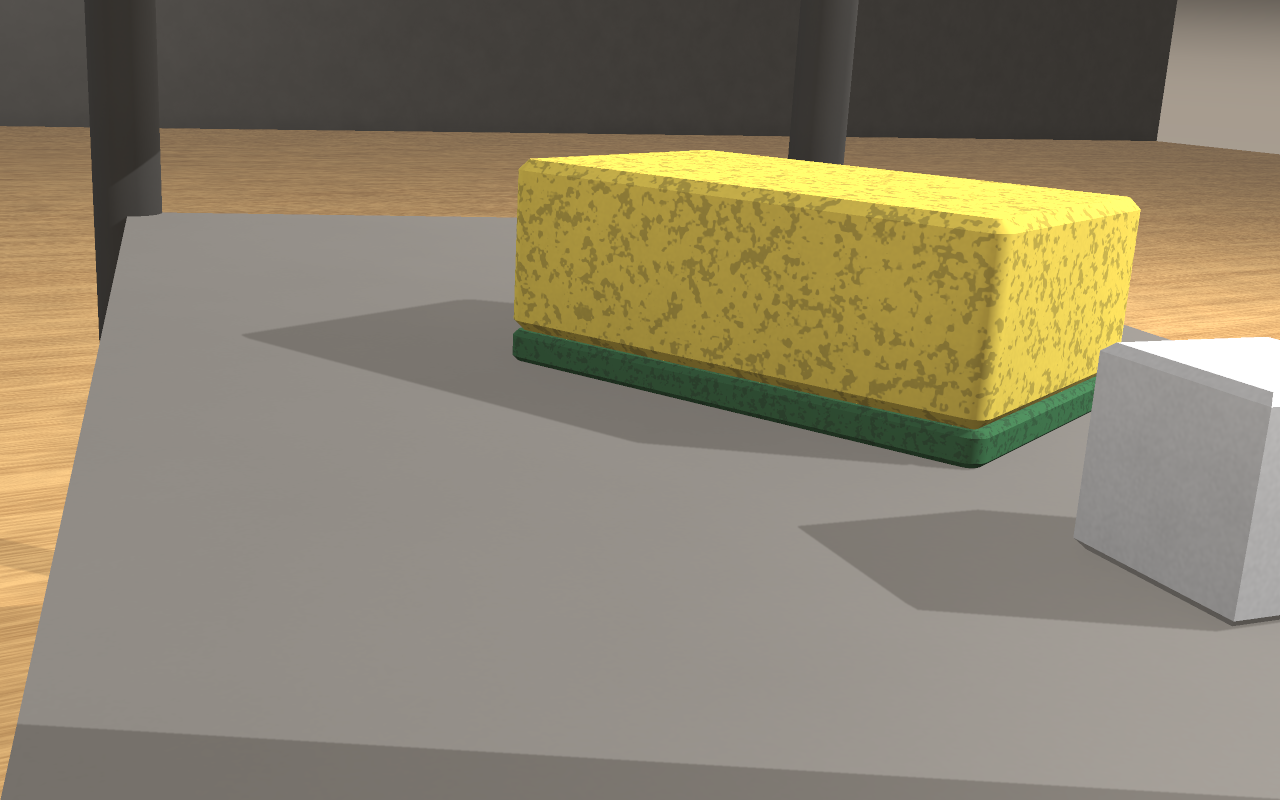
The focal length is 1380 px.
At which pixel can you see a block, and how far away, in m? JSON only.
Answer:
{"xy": [1188, 471], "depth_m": 0.162}

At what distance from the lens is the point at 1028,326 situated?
0.711ft

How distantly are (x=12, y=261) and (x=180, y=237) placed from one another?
3.985ft

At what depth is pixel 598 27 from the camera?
3.824 metres

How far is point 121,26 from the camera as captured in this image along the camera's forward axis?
1.347 feet

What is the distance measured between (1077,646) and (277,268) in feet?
0.824

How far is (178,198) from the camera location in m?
2.048

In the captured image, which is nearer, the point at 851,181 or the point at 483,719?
the point at 483,719

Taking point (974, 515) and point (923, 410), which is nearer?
point (974, 515)

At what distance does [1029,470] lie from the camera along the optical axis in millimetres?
215

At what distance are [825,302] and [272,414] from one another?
0.297ft

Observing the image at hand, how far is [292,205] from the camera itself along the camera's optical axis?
6.701ft

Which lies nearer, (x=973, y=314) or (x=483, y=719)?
(x=483, y=719)

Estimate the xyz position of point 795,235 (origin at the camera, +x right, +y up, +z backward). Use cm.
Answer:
(2.5, 2.7, -22.4)

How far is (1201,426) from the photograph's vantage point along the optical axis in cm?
16.0

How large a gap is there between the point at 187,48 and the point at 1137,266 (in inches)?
90.26

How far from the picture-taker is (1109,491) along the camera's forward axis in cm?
17.5

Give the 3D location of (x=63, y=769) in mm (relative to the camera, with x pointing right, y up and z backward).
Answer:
(-48, -31, -115)
